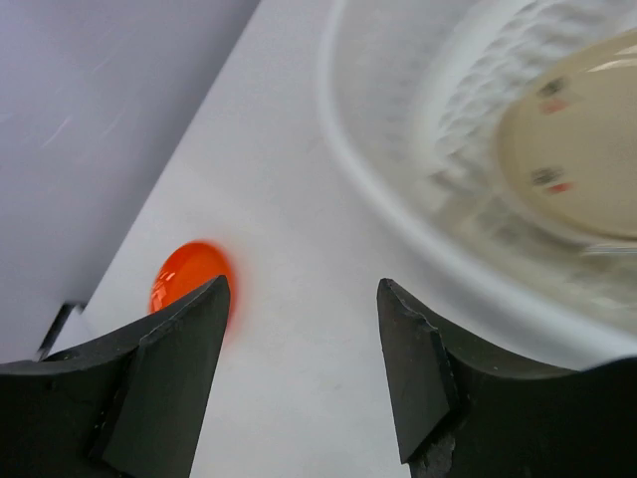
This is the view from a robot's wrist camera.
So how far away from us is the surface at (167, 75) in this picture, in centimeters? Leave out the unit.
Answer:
61.1
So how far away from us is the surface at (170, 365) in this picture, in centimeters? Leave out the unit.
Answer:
9.3
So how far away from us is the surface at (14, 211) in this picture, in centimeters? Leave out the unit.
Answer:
55.3
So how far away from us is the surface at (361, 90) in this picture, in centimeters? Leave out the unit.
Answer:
46.1
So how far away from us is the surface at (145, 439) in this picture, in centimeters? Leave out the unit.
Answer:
8.1
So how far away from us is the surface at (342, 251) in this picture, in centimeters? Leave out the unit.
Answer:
41.7
